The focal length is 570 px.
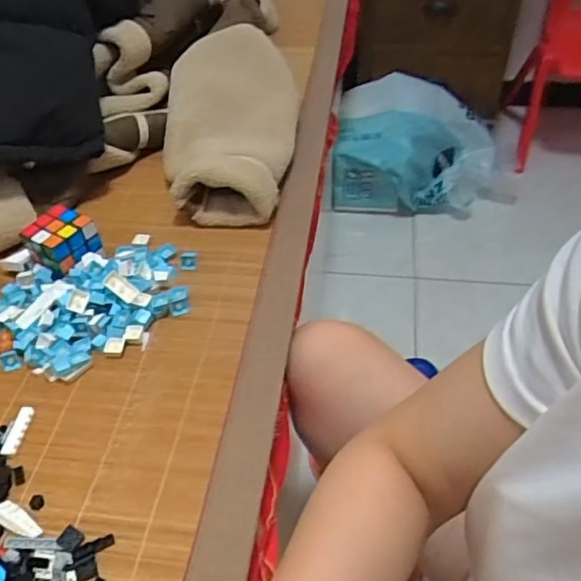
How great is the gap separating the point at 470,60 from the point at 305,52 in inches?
24.23

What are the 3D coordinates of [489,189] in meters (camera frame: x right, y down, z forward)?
(0.530, -0.269, 1.519)

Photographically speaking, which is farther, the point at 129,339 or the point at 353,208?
the point at 353,208

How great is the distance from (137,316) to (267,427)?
18.8 centimetres

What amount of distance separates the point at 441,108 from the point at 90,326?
1.192m

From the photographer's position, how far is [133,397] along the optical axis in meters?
0.546

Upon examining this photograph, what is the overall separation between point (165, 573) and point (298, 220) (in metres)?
0.428

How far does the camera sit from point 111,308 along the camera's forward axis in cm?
60.9

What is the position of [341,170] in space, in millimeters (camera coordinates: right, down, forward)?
(127, -301, 1423)

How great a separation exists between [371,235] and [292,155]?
69.0cm

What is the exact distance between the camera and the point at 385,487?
13.24 inches

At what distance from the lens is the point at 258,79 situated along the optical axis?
2.952 ft

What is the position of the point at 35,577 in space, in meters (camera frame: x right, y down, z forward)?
(-0.192, 0.215, 0.428)

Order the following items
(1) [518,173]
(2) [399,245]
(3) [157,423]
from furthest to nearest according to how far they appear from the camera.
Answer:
(1) [518,173] > (2) [399,245] > (3) [157,423]

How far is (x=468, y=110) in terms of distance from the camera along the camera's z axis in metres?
1.536

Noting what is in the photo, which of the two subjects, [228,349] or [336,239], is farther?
[336,239]

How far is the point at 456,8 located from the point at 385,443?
1.348 metres

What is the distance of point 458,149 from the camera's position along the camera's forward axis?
1.561 m

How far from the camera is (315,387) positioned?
0.576m

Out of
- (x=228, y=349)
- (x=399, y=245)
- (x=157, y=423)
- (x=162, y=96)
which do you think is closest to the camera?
(x=157, y=423)

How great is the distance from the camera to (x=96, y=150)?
0.735m

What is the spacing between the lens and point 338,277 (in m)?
1.327

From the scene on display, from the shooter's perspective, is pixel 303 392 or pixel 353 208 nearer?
pixel 303 392
